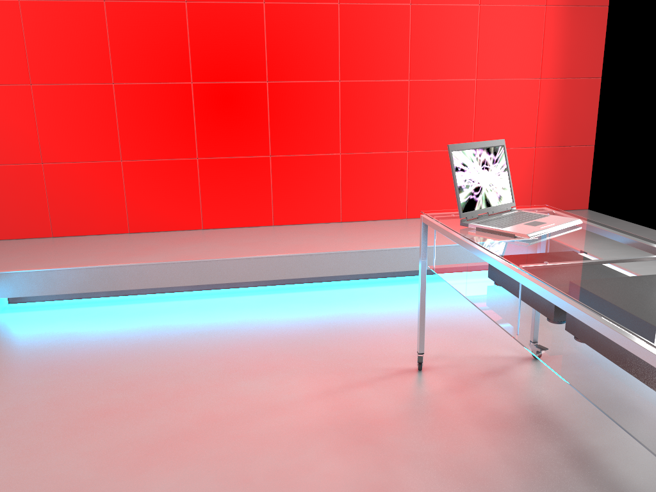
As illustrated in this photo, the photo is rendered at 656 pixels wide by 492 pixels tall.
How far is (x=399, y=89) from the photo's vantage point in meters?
4.01

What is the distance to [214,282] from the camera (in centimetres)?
331

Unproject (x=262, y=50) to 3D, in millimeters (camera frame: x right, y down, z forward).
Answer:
(-438, -1306, 3792)

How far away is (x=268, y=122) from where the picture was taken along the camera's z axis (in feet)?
12.9

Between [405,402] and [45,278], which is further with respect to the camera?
[45,278]

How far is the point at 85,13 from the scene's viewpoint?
3.56m

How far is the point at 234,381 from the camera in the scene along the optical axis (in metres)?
2.37

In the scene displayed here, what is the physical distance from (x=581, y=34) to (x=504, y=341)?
8.71 feet

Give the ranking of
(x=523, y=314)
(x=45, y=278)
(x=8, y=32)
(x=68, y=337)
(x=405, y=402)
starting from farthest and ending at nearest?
(x=8, y=32), (x=45, y=278), (x=68, y=337), (x=405, y=402), (x=523, y=314)

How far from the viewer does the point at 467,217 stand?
6.58ft

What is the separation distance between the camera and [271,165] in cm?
399

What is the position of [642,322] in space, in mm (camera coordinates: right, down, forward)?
(635, 154, 1146)

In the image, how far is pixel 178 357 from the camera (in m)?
2.60

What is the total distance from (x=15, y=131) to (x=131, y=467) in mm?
2719

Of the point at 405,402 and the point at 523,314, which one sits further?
the point at 405,402

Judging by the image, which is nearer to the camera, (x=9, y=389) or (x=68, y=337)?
(x=9, y=389)

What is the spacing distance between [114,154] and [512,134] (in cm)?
285

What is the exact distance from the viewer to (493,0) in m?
3.97

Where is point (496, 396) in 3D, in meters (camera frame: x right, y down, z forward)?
(0.66, 0.59, 2.22)

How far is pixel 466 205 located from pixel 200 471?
1257 mm

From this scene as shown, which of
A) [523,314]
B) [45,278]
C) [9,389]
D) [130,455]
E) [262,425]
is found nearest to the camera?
[523,314]

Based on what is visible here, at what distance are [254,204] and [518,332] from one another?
8.87ft

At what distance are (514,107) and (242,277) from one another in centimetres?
239
